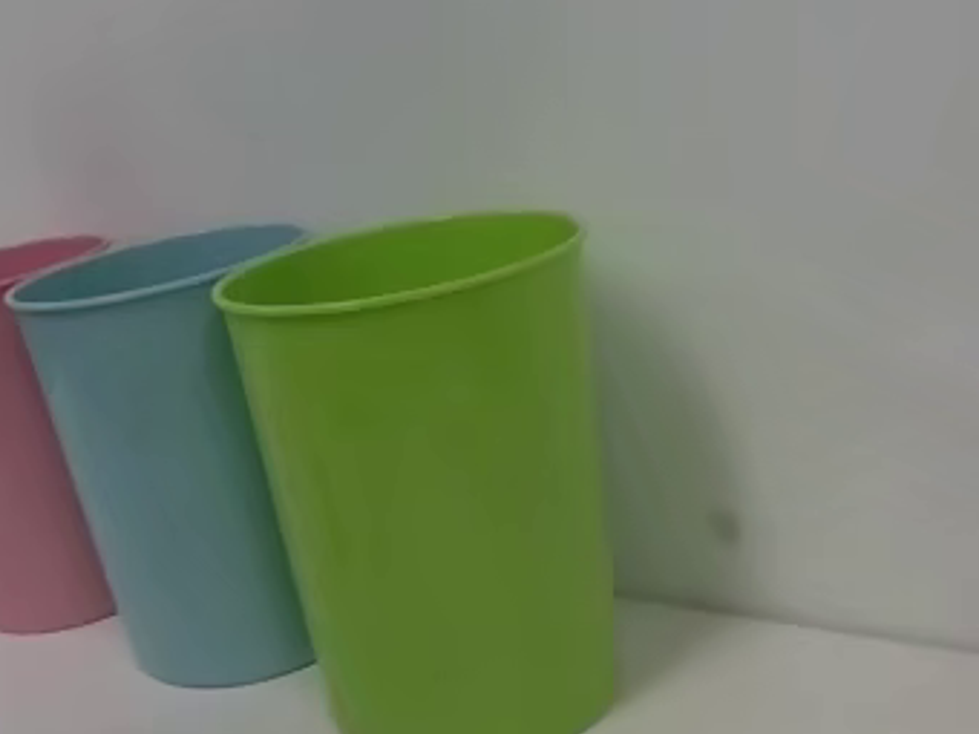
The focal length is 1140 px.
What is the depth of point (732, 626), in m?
0.59
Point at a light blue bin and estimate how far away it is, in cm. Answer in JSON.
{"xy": [151, 407], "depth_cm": 55.8}
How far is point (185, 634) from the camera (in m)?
0.62
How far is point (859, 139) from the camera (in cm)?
46.2
